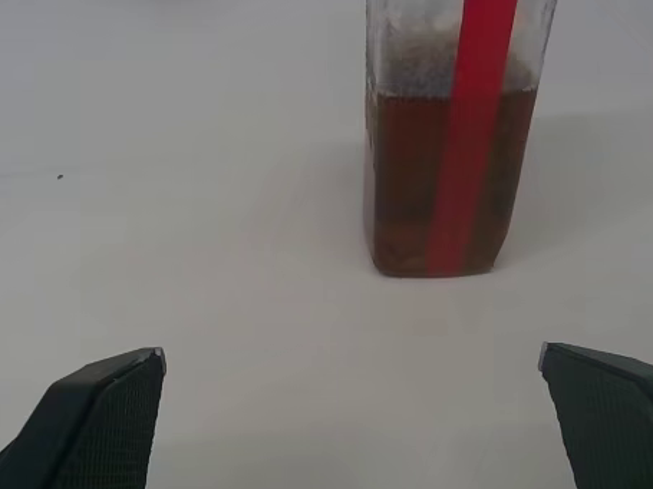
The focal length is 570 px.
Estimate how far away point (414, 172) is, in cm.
16.3
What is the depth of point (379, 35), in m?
0.15
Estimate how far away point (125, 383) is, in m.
0.08
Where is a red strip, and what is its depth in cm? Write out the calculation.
Position in the image: (455, 191)
Opposite edges: (449, 117), (493, 124)
Size in the image = √((493 - 449)² + (124 - 117)²) = 45 px
Physical size ≈ 1.2 cm
Depth = focal length · physical size / size in the image = 570 · 1.2 / 45 = 15.2 cm
